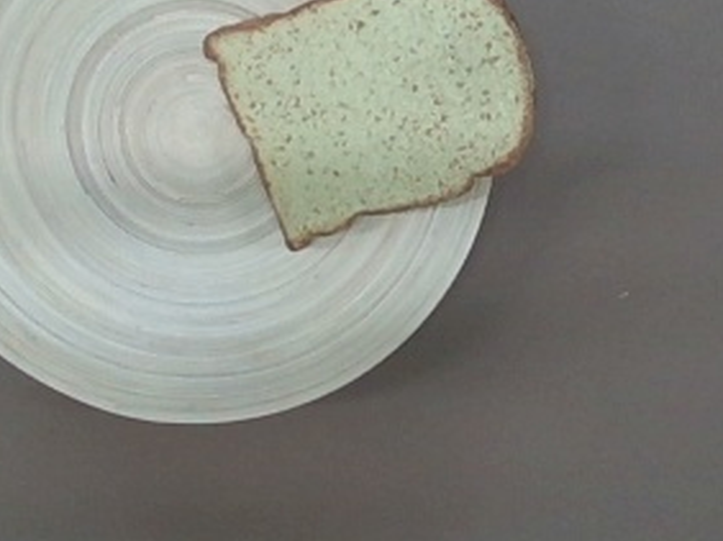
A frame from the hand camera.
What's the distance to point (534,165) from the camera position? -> 0.528 metres
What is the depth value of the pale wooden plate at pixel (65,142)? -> 0.504 metres
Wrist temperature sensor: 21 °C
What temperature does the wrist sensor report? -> The wrist sensor reports 21 °C.
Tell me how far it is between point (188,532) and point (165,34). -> 0.288 metres
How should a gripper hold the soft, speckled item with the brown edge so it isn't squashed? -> Gently, with light pressure
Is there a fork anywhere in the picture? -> No, there isn't
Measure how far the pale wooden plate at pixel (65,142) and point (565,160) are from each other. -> 0.261 metres
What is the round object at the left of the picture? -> A pale plate
